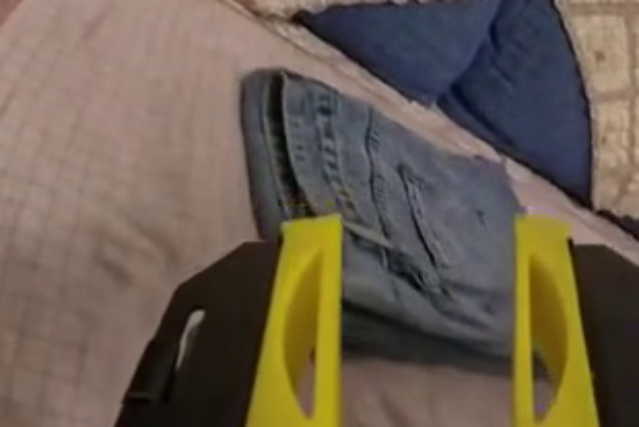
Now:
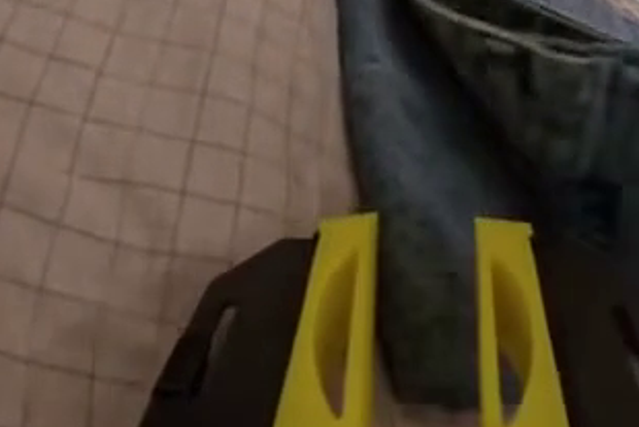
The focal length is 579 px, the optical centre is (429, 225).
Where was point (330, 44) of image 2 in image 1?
[242, 179]
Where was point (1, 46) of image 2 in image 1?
[88, 175]
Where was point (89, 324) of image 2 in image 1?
[140, 287]
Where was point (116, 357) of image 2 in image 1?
[152, 302]
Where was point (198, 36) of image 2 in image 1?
[177, 175]
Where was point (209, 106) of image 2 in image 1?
[185, 206]
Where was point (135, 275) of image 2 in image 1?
[158, 271]
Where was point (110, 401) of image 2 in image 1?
[150, 318]
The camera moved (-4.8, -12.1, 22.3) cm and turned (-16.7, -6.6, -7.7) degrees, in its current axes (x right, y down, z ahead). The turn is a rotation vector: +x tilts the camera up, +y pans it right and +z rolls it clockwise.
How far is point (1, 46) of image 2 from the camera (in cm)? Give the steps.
Match in image 1: (88, 175)
Lens distortion: too large to triangulate
Estimated depth ≈ 16.4 cm
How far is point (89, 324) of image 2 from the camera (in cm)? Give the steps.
Match in image 1: (140, 287)
Lens distortion: too large to triangulate
Estimated depth ≈ 15.7 cm
